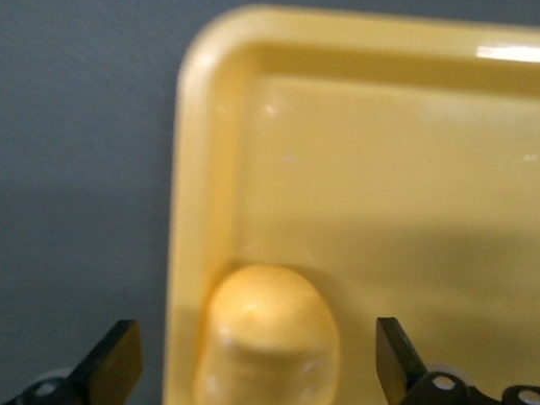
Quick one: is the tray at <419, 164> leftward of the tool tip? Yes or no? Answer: no
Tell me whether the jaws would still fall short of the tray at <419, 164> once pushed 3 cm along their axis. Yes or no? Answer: yes
